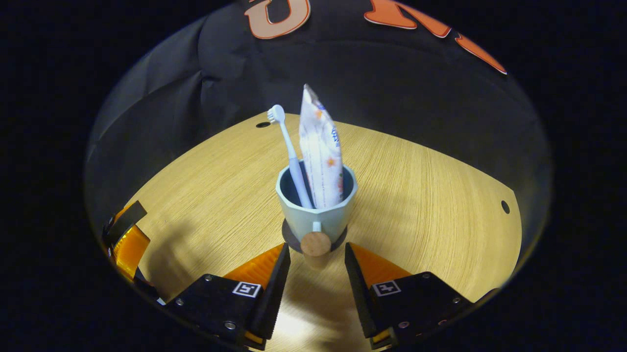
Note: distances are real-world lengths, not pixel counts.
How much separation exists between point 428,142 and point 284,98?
0.518m

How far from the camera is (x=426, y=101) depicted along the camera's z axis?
0.866ft

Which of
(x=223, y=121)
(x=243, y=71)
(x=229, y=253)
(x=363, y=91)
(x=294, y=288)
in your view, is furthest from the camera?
(x=223, y=121)

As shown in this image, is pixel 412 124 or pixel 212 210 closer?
pixel 212 210

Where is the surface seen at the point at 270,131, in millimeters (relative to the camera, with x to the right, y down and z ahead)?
(-157, -196, 522)

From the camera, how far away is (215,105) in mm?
502

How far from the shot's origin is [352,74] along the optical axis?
1.027 feet

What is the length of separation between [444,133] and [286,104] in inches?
21.36

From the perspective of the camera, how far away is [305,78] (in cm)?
40.0

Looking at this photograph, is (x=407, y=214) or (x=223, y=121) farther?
(x=223, y=121)

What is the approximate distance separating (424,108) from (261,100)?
56.7 cm

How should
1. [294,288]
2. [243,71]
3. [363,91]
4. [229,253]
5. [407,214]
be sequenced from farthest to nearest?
[243,71] → [363,91] → [407,214] → [229,253] → [294,288]

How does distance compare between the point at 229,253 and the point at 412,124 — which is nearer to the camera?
the point at 229,253

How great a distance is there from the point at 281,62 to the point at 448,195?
652 mm

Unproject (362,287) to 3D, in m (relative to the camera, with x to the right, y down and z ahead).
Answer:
(0.029, 0.074, 0.071)

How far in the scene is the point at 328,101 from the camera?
1.448 feet

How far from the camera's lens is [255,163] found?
1.258 ft

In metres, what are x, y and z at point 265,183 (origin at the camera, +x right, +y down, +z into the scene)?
(-0.104, 0.008, 0.322)

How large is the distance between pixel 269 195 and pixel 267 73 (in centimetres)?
51.2

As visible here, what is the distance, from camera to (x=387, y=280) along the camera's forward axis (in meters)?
0.073

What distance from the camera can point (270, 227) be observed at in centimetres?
23.8

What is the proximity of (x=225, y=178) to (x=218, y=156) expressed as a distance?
0.454ft

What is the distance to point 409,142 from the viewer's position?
418mm
